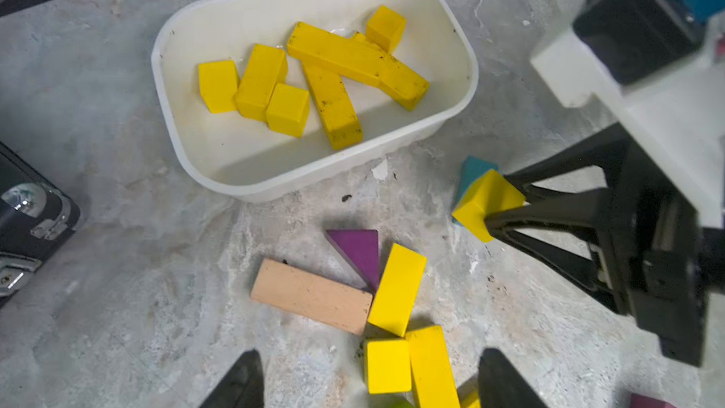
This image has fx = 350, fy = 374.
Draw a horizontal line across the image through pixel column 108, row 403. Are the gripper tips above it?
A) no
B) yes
B
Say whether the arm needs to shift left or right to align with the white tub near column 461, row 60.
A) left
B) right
B
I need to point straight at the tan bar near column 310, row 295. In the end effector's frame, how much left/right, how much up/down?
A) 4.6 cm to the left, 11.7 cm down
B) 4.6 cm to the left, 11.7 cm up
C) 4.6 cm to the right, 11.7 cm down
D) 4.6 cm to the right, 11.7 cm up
A
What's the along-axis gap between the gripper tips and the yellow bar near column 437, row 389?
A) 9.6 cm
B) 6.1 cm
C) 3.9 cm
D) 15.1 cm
A
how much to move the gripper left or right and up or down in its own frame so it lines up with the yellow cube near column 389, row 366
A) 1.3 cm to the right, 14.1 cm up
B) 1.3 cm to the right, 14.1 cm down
B
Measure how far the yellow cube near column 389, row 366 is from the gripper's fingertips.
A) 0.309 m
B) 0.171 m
B
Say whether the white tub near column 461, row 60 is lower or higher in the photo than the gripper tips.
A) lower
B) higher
B
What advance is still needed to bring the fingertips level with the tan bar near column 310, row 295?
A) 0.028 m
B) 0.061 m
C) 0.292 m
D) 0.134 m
D
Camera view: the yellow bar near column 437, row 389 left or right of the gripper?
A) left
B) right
B
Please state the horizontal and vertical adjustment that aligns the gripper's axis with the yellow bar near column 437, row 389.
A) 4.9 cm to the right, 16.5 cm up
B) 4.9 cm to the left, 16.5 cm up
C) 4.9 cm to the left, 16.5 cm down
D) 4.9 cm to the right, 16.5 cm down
D
